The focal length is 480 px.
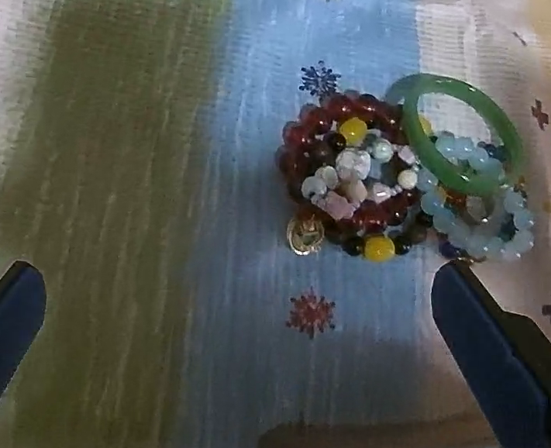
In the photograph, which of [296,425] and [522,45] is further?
[522,45]

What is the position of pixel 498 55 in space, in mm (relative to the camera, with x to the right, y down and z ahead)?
(141, -98, 259)

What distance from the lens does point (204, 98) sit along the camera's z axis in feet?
0.71

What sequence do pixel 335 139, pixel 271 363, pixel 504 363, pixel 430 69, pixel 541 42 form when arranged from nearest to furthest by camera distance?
pixel 504 363, pixel 271 363, pixel 335 139, pixel 430 69, pixel 541 42

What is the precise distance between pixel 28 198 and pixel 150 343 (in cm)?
8.1

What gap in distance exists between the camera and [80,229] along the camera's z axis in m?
0.19

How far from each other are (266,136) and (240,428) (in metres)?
0.13

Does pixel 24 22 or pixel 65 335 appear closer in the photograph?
pixel 65 335

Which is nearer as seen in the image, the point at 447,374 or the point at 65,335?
the point at 65,335

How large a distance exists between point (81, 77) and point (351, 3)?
0.15 m

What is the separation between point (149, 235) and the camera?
7.77 inches

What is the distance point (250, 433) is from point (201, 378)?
33mm

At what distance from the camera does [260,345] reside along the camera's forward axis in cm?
20.0

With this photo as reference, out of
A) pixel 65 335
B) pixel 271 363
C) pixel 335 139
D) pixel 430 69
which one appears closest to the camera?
pixel 65 335

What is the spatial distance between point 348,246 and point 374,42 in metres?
0.11

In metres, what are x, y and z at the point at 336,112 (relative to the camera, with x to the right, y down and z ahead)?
(0.031, -0.054, 0.228)

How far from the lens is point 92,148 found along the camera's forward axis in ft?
0.65

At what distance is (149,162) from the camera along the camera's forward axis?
20.5 cm

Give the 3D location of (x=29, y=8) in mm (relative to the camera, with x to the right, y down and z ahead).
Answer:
(-126, -106, 202)

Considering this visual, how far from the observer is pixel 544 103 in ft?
0.85

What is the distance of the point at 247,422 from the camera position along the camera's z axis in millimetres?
191

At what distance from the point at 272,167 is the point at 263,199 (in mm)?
16

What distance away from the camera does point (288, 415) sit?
19.7cm
